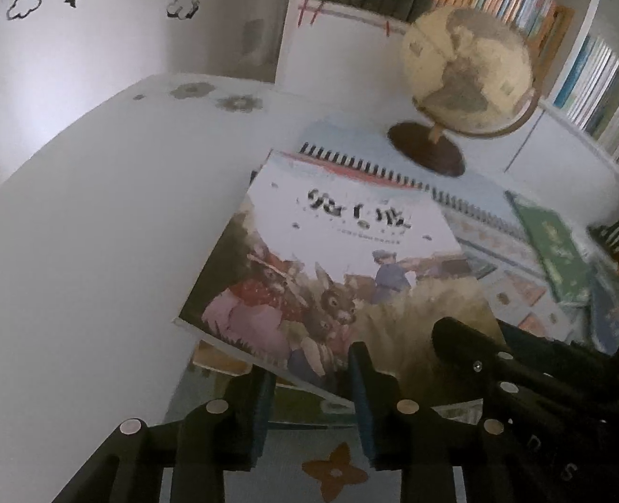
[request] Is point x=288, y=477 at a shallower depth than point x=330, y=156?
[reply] yes
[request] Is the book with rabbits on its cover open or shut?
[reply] shut
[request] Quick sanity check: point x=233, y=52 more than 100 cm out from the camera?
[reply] yes
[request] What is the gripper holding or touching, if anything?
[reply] Its black fingers are at the near edge of the book with rabbits on the cover, but it isn't clear whether they are gripping it.
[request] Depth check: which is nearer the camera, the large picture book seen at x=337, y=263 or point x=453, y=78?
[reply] the large picture book seen at x=337, y=263
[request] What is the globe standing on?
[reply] the white table
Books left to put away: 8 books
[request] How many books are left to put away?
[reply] 8 books
